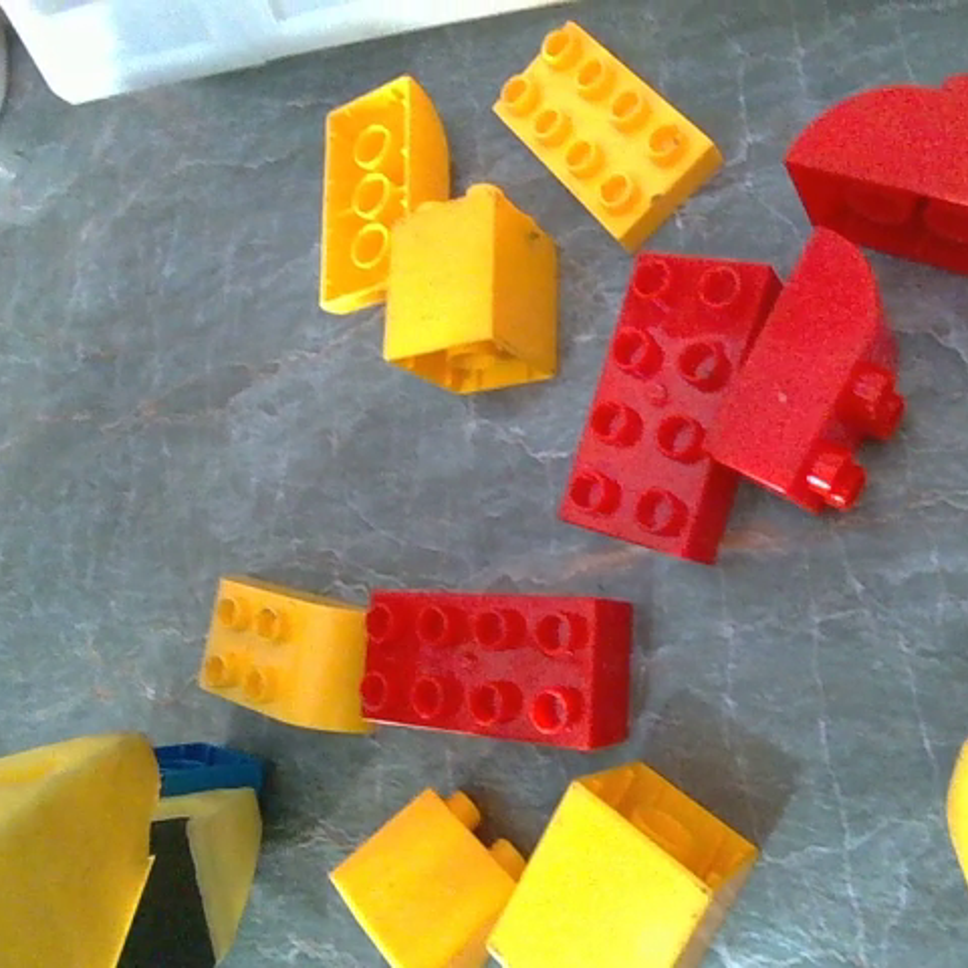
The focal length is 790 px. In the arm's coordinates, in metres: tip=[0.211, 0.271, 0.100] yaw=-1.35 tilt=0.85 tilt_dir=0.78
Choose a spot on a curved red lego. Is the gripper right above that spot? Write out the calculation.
Curved red lego: pixel (811, 392)
Where the gripper would land: (763, 726)
Gap right in the picture ≈ 0.022 m
Gap up in the picture ≈ 0.061 m
Picture right, in the arm's axes = (cos(yaw), sin(yaw)) = (cos(-1.35), sin(-1.35)) = (0.219, -0.976)
Picture up, in the arm's axes = (-sin(yaw), cos(yaw)) = (0.976, 0.219)
Move = gap right × picture right + gap up × picture up = 0.022 × (0.219, -0.976) + 0.061 × (0.976, 0.219) = (0.064, -0.008) m
Target = tip + move = (0.211, 0.271) + (0.064, -0.008) = (0.275, 0.263) m
Length of the move = √(0.064² + (-0.008)²) = 0.064 m
Lined up (within 0.02 m)? 0.064 ≥ 0.02, so no
